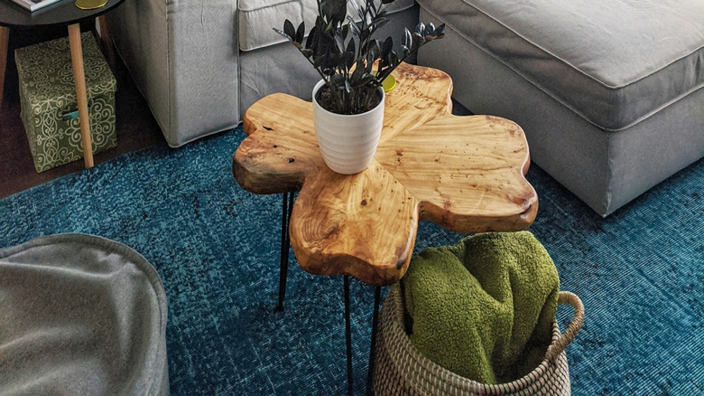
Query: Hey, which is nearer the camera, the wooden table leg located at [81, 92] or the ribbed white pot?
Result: the ribbed white pot
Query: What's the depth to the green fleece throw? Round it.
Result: approx. 2.0m
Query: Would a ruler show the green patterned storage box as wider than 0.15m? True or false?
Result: true
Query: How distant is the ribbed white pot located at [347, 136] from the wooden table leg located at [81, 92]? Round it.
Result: approx. 1.0m
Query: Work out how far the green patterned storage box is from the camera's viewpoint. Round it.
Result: approx. 2.6m
